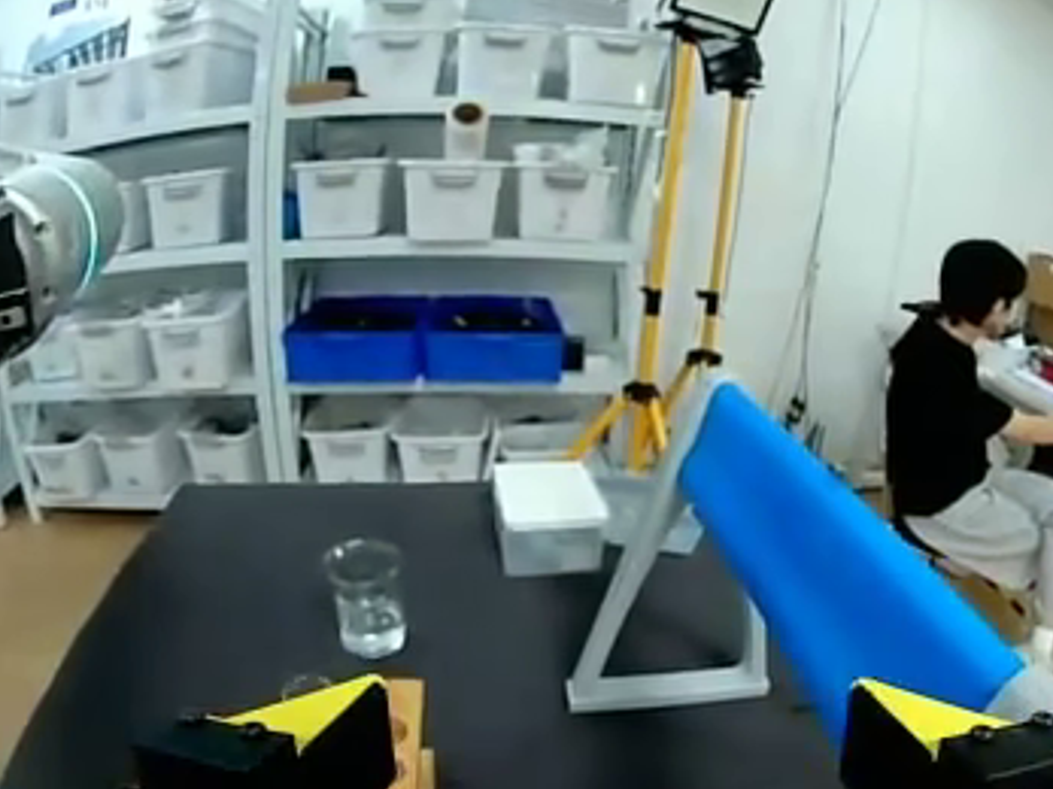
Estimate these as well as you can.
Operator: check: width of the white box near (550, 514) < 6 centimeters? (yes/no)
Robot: No
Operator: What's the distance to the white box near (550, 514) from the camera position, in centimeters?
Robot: 62.9 centimeters
